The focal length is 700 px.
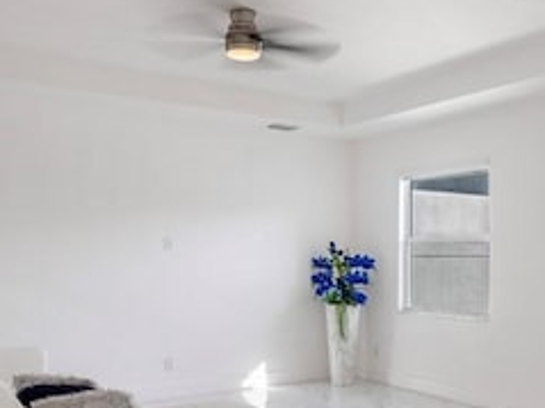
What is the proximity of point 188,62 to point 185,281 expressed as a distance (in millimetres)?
2171

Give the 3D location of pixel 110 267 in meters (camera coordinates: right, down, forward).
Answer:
(-1.38, 0.57, 6.28)

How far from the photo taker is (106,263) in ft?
20.6

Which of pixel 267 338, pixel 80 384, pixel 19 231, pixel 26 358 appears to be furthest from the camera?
pixel 267 338

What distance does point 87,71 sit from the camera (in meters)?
5.60

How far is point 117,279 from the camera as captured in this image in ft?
20.7

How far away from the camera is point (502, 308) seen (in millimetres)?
5663

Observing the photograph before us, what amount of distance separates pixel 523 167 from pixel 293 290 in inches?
107

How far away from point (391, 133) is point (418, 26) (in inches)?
101

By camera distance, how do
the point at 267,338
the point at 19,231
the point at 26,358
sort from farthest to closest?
the point at 267,338 > the point at 19,231 > the point at 26,358

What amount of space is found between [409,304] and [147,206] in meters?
2.68

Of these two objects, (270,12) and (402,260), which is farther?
(402,260)

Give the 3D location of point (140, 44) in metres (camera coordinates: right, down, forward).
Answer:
(-0.87, -1.07, 4.98)

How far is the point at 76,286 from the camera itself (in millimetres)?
6129

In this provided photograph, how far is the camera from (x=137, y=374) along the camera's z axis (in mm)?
6332

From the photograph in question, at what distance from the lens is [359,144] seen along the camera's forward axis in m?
7.52

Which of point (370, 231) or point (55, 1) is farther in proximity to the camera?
point (370, 231)

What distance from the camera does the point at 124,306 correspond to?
20.8 feet

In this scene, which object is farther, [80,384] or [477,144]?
[477,144]

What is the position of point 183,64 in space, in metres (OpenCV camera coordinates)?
(-0.64, -1.02, 5.46)

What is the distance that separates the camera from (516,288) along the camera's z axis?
555 cm

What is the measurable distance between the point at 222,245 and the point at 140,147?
3.90ft

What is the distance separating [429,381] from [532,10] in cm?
361
